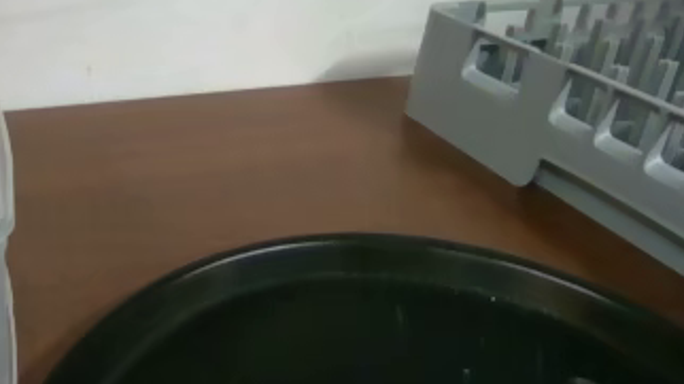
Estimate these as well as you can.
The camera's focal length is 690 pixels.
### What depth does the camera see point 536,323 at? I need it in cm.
41.6 centimetres

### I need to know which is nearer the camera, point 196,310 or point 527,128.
Point 196,310

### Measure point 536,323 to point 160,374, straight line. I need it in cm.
21.5 centimetres

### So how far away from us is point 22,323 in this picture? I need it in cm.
35.0 centimetres

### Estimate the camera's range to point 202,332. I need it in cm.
36.3 centimetres

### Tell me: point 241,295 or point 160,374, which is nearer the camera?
Point 160,374

